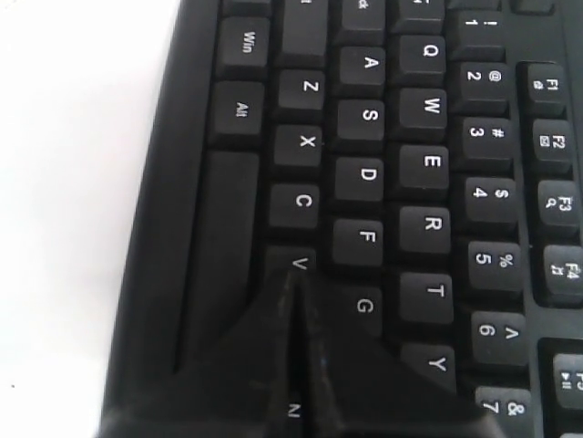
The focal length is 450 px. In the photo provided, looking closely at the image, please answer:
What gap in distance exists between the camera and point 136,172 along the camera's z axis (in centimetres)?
15.5

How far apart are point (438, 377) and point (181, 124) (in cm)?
10.6

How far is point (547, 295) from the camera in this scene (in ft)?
0.411

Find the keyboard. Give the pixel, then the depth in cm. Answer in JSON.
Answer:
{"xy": [365, 118], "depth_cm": 14.0}

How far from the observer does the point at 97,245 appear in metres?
0.149

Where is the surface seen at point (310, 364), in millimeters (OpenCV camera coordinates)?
(3, 27, 73)

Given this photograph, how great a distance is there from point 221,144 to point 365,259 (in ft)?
0.185

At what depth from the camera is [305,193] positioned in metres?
0.134

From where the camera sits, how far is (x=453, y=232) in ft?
0.438

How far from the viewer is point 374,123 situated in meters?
0.140

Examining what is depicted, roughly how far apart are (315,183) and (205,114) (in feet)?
0.140

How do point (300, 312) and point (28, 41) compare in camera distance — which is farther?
point (28, 41)

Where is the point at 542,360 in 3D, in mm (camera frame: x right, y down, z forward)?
(68, 43, 122)

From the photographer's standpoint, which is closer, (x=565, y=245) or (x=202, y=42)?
(x=565, y=245)

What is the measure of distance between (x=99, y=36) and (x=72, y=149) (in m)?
0.045

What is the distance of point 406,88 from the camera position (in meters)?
0.145

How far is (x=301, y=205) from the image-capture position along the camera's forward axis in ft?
0.437

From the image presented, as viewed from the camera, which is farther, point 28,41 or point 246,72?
point 28,41
